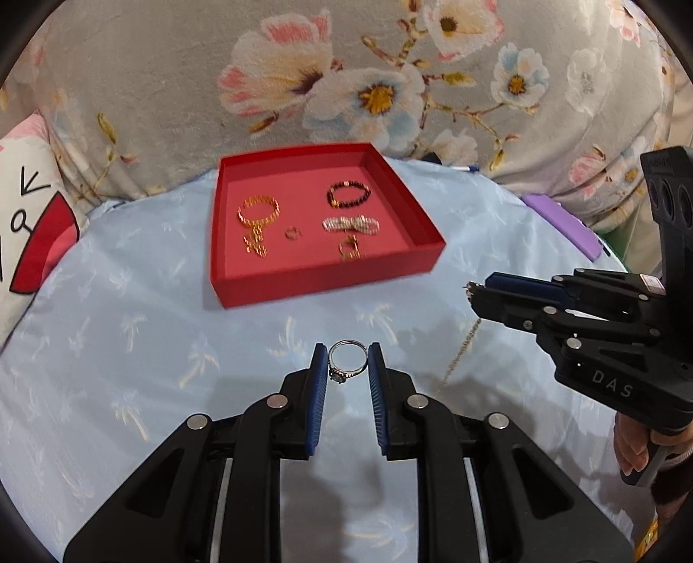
I'd like the distance from the camera to the grey floral blanket located at (x=346, y=65). Measure in m. A rough figure will do.
0.32
Please identify which of the red tray located at (x=322, y=277) and pixel (x=310, y=237) is nearest the camera.
red tray located at (x=322, y=277)
Does the camera see pixel (x=341, y=71) from a shorter distance than pixel (x=552, y=245)? (Y/N)
Y
If you measured from the camera, would pixel (x=386, y=250) or pixel (x=339, y=149) be closer?
pixel (x=386, y=250)
Is it the case that pixel (x=338, y=84) is closer to the camera than pixel (x=242, y=388)? (Y/N)
N
Based on this photo, what's the distance between pixel (x=310, y=237) and the grey floral blanket located at (x=346, y=65)? Measure in m. A rough figure will do.
0.29
Length of the straight line joining the red tray located at (x=322, y=277) and pixel (x=338, y=84)? Measure in m. A rough figure will do.
0.33
